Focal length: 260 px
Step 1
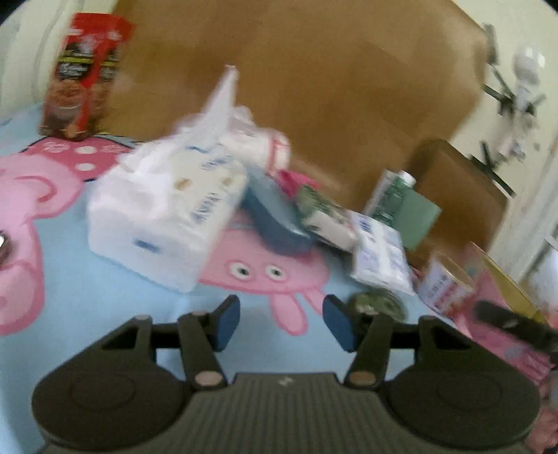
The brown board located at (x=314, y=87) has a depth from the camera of 36.9 cm.
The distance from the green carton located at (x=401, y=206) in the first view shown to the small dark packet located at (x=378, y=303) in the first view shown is 25.4 cm.
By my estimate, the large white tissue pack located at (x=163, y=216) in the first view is 12.2 cm from the camera.
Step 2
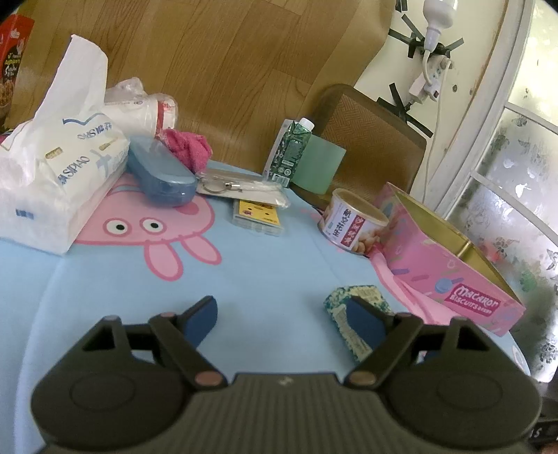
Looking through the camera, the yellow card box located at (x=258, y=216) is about 25.7 cm away.
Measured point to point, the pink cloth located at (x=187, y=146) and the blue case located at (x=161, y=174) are 10.7 cm apart.
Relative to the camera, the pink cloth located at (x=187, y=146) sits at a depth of 28.5 cm.
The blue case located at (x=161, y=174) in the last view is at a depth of 19.5 cm.
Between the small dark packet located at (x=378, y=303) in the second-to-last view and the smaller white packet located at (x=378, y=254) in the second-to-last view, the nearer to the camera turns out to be the small dark packet.
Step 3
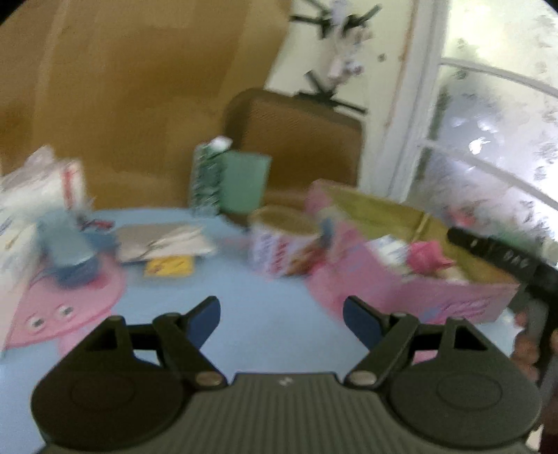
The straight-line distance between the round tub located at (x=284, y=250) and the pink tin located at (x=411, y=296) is 13.1 cm.
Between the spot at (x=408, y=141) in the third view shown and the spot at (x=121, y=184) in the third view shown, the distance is 67.4 cm.
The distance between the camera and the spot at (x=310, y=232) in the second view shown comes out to 29.8 cm.
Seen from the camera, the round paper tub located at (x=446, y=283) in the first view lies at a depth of 25.8 cm.
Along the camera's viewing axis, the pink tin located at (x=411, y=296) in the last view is 20.3 cm out.
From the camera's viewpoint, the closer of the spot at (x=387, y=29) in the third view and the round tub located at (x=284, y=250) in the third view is the round tub located at (x=284, y=250) in the third view.
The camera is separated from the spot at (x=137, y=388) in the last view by 4.7 cm.
